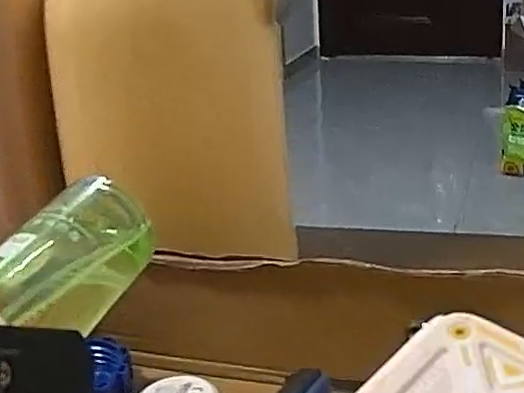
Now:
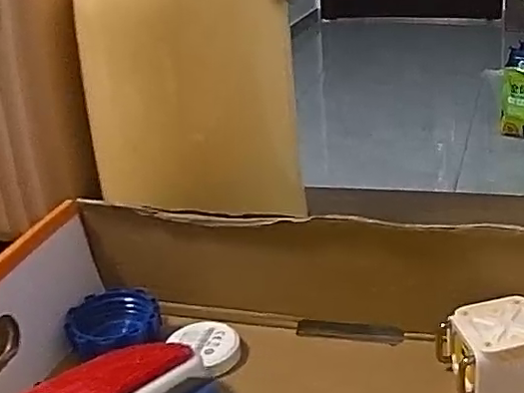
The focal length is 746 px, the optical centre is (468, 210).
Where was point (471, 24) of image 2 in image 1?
[471, 62]
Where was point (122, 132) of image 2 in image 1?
[95, 161]
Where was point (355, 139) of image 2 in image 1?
[353, 178]
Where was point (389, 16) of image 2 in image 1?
[388, 54]
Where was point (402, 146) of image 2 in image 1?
[401, 185]
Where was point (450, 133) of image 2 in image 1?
[450, 172]
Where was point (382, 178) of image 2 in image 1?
[381, 217]
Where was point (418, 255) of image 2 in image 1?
[421, 304]
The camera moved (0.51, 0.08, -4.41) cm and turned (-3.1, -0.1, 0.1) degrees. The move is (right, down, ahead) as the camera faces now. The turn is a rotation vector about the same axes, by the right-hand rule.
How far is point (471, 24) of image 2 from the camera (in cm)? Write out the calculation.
Match in image 1: (471, 62)
Lens distortion: small
With the camera's turn undone = (471, 62) rotated by (3.1, 0.1, -0.1) degrees = (472, 20)
Disparity in y = 20 − 24 = -4 px, too small to triangulate
Estimated depth ≈ 451.5 cm
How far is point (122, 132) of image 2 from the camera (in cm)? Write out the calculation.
Match in image 1: (95, 161)
Lens distortion: too large to triangulate
Estimated depth ≈ 41.8 cm
